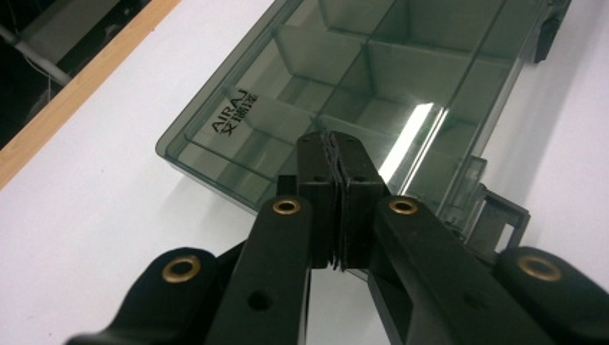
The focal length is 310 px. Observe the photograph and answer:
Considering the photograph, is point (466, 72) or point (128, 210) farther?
point (128, 210)

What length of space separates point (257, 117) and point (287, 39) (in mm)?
64

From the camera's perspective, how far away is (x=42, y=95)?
162.2 centimetres

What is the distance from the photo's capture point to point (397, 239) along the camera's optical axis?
6.6 centimetres

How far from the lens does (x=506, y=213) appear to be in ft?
0.389

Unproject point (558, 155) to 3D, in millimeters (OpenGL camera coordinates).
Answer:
(117, 8, -142)

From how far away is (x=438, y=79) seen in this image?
0.148 m

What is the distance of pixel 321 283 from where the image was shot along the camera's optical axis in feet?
0.481

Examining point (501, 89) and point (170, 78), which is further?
point (170, 78)

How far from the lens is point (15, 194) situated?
250 millimetres

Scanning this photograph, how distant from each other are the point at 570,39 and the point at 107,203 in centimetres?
30.1

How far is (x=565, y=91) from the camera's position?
15.5 cm

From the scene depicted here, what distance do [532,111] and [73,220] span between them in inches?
11.42

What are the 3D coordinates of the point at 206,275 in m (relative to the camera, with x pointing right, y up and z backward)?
(-0.019, -0.020, -0.060)

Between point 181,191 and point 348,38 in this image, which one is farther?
point 181,191

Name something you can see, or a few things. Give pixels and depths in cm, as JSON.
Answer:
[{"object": "box", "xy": [402, 74], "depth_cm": 15.8}]

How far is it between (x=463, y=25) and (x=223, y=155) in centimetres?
14.7

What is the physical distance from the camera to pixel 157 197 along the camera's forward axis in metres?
0.204
